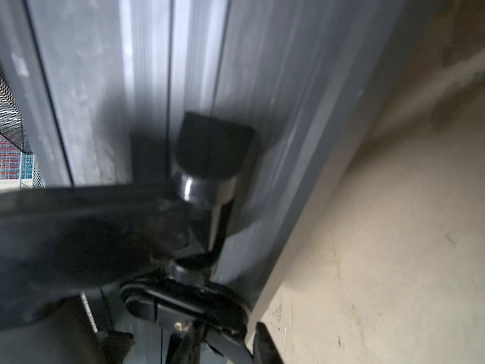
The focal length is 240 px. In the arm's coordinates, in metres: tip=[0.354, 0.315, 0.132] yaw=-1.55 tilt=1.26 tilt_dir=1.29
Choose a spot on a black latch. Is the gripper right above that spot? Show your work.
Black latch: pixel (183, 305)
Going straight down, the gripper lands at: (227, 333)
Gap right in the image ≈ -0.009 m
Gap up in the image ≈ 0.009 m
Image right, in the arm's axes = (cos(yaw), sin(yaw)) = (cos(-1.55), sin(-1.55)) = (0.021, -1.000)
Image up, in the arm's axes = (-sin(yaw), cos(yaw)) = (1.000, 0.021)
Move = gap right × image right + gap up × image up = -0.009 × (0.021, -1.000) + 0.009 × (1.000, 0.021) = (0.009, 0.009) m
Goal = tip + move = (0.354, 0.315) + (0.009, 0.009) = (0.363, 0.324) m
Distance to move = √(0.009² + 0.009²) = 0.013 m
Lined up (within 0.02 m)? 0.013 < 0.02, so yes
